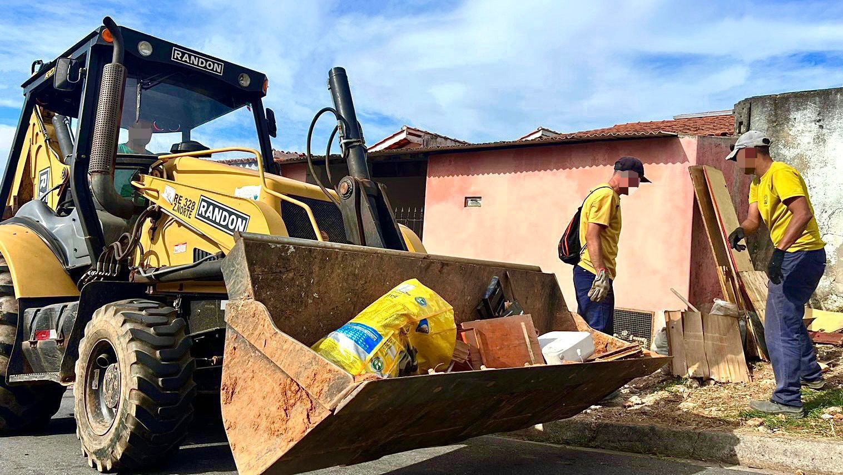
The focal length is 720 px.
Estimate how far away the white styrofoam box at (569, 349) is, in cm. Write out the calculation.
Edges: (541, 349), (594, 343)
Real size ≈ 31.3 cm
Size in the image = √((594 − 541)² + (349 − 343)²) = 53 px
Depth = focal length × real size ÷ size in the image = 720 × 31.3 ÷ 53 = 425.2 cm
